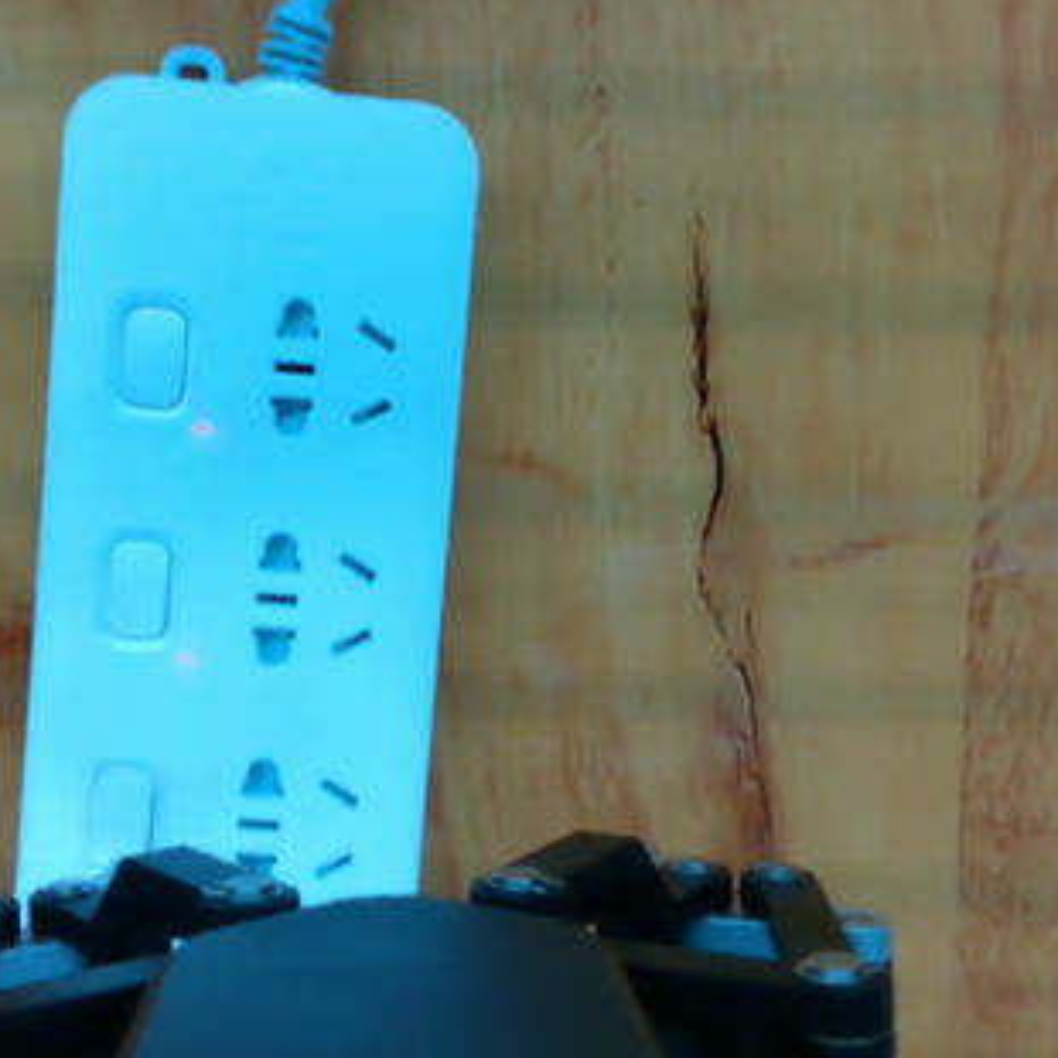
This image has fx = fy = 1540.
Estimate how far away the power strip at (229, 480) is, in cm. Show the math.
Real span ≈ 7.4 cm
Edges: (44, 467), (453, 497)
Span in the image = √((453 − 44)² + (497 − 467)²) = 410 px
Distance from the camera = focal length × real span ÷ span in the image = 1540 × 7.4 ÷ 410 = 27.8 cm
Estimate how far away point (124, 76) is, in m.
0.269
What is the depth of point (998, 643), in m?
0.317
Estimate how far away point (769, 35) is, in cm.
30.1
